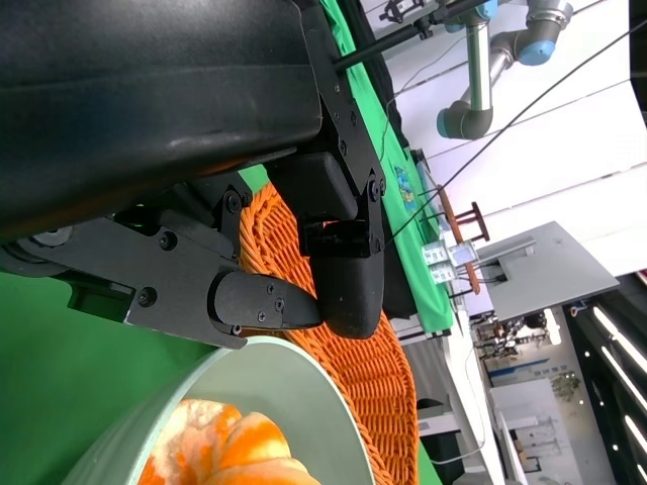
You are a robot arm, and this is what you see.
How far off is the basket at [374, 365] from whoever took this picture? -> about 449 millimetres
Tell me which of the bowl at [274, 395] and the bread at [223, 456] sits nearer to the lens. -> the bread
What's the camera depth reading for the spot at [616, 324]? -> about 4703 millimetres
